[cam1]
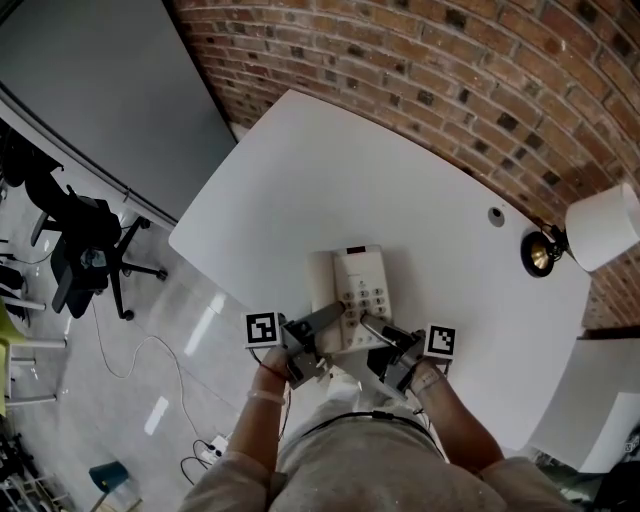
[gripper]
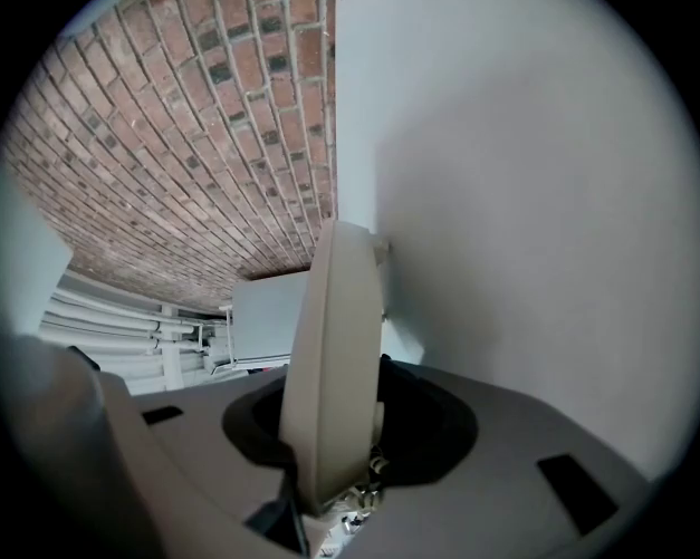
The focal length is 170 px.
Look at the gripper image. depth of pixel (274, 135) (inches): 13
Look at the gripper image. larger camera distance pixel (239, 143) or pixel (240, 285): pixel (240, 285)
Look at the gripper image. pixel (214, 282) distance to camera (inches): 41
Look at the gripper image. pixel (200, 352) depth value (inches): 69
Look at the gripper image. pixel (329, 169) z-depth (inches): 18
